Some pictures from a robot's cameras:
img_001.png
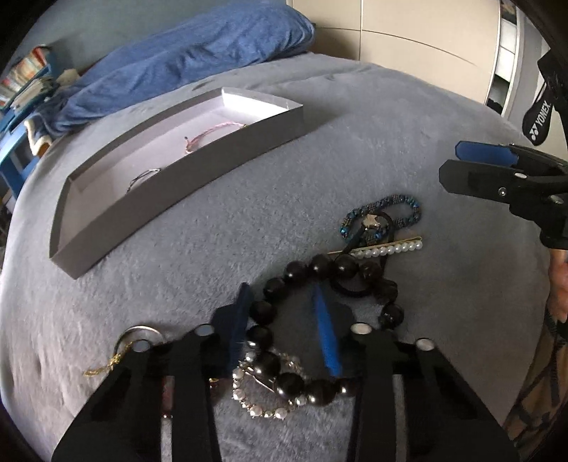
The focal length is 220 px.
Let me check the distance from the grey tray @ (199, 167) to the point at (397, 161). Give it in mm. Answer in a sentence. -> The real-world distance between the grey tray @ (199, 167) and the point at (397, 161) is approximately 191 mm.
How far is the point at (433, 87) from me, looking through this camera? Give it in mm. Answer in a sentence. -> The distance from the camera to the point at (433, 87) is 427 mm.
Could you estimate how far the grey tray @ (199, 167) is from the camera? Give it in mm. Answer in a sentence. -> The distance between the lens and the grey tray @ (199, 167) is 170 mm.
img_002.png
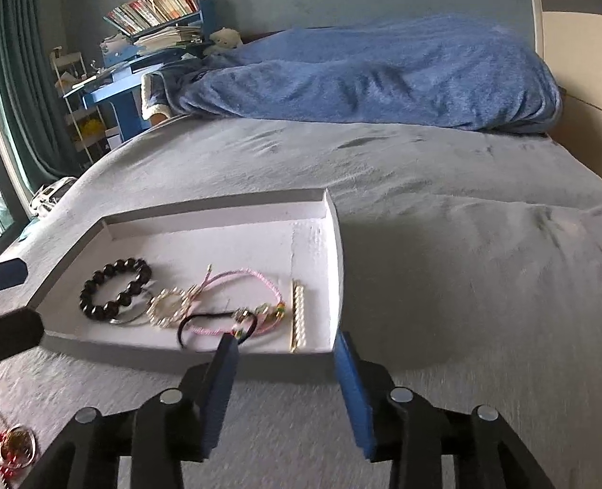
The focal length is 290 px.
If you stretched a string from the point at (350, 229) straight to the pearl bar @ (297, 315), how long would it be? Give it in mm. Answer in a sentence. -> The segment joining the point at (350, 229) and the pearl bar @ (297, 315) has a length of 127 mm.
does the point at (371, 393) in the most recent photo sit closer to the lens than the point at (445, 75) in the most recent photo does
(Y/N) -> Y
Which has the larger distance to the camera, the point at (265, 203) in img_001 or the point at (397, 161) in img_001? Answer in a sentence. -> Between the point at (265, 203) in img_001 and the point at (397, 161) in img_001, the object deeper in the scene is the point at (397, 161) in img_001.
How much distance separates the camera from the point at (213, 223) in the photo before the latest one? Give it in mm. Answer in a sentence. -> The point at (213, 223) in the photo before the latest one sits 158 mm from the camera.
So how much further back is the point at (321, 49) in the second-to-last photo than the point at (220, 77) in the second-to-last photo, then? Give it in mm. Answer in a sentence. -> The range offset of the point at (321, 49) in the second-to-last photo beyond the point at (220, 77) in the second-to-last photo is 707 mm.
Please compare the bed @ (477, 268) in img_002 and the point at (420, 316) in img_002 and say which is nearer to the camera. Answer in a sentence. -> Measured from the camera, the closer of the bed @ (477, 268) in img_002 and the point at (420, 316) in img_002 is the point at (420, 316) in img_002.
